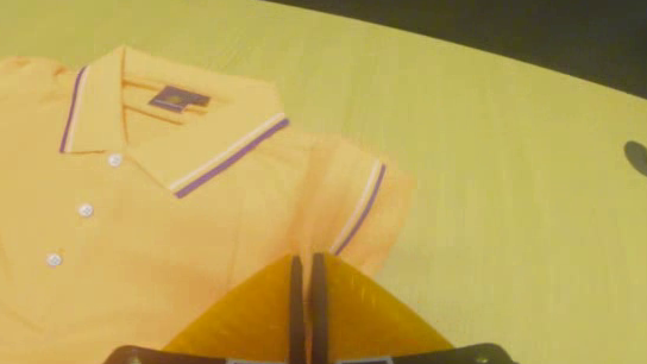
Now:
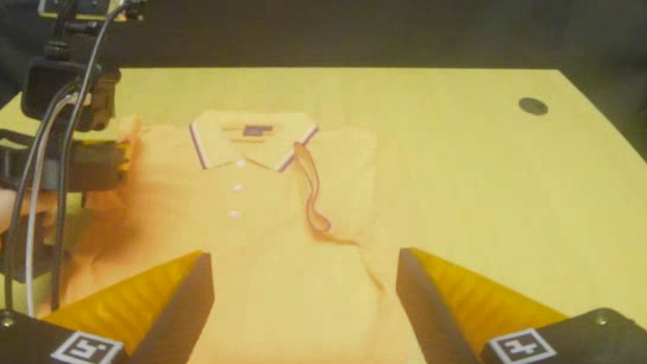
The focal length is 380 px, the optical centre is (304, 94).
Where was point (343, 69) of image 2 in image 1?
[373, 29]
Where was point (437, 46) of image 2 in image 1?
[527, 27]
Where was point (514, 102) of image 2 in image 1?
[619, 145]
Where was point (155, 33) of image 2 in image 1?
out of view
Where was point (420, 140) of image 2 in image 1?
[465, 193]
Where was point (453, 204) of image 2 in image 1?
hidden
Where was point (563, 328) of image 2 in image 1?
on the gripper
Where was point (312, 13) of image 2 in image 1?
out of view
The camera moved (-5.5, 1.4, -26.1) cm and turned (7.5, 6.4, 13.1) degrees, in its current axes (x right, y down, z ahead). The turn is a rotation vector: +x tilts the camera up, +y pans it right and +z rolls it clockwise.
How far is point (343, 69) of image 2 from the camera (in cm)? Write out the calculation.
Same point in image 1: (373, 29)
Lens distortion: too large to triangulate
Depth by eye ≈ 69.6 cm
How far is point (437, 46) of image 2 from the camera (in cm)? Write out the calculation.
Same point in image 1: (527, 27)
Lens distortion: too large to triangulate
Depth by eye ≈ 68.4 cm
